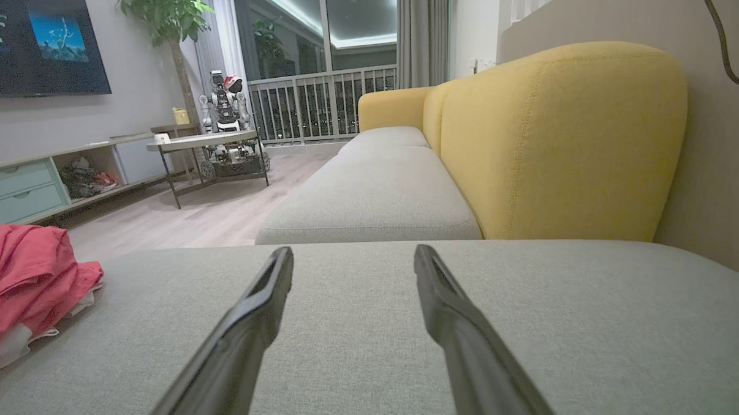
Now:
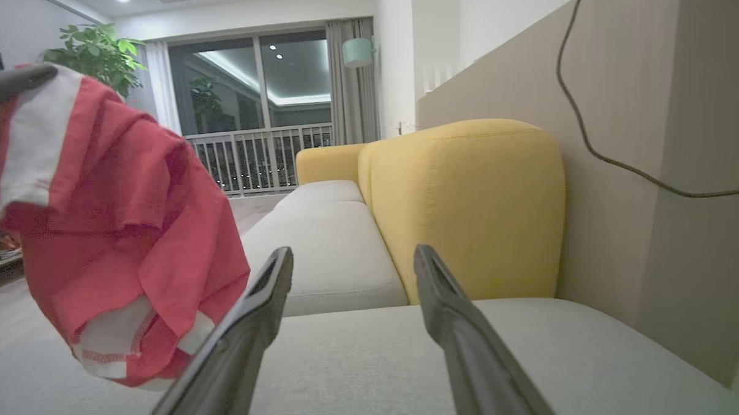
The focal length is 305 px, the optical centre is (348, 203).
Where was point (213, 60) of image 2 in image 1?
[275, 1]
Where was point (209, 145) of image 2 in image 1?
[272, 91]
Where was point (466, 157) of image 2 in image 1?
[574, 82]
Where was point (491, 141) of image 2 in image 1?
[606, 65]
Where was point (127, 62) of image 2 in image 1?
[196, 4]
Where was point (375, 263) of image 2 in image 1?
[451, 201]
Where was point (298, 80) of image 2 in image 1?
[360, 19]
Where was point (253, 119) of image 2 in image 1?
[313, 64]
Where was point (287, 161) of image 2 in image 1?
[347, 108]
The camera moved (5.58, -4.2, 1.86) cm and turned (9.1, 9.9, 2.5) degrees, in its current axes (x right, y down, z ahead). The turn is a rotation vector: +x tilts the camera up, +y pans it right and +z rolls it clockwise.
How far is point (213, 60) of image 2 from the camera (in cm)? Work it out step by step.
Same point in image 1: (275, 1)
Lens distortion: small
Without the rotation = (275, 1) rotated by (-9.1, -9.9, -2.5) degrees = (218, 60)
Parallax in x = 218 - 213 = 5 px, too small to triangulate
Depth ~ 337.2 cm
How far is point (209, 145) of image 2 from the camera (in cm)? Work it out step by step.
Same point in image 1: (272, 91)
Lens distortion: small
Without the rotation = (272, 91) rotated by (-9.1, -9.9, -2.5) degrees = (214, 143)
Parallax in x = 214 - 209 = 5 px, too small to triangulate
Depth ~ 348.1 cm
